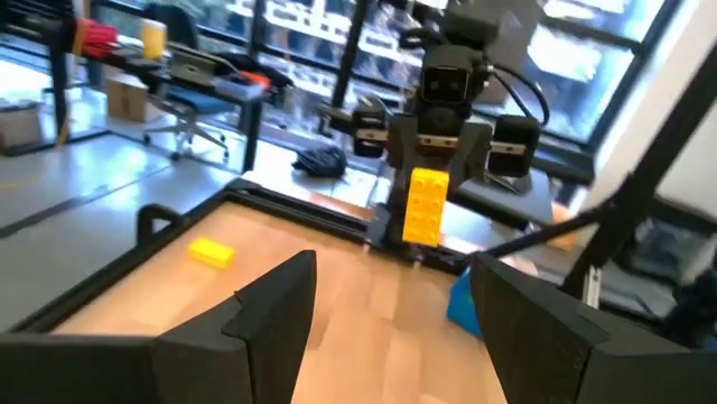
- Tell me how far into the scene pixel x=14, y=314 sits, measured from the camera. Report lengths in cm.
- 135.3 cm
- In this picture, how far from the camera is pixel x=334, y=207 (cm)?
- 82.8 cm
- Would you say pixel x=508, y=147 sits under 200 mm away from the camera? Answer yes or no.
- no
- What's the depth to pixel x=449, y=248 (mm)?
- 801 mm
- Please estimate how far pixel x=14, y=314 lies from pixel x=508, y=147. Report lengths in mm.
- 1822 mm
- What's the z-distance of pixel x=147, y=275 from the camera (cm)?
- 51.3 cm
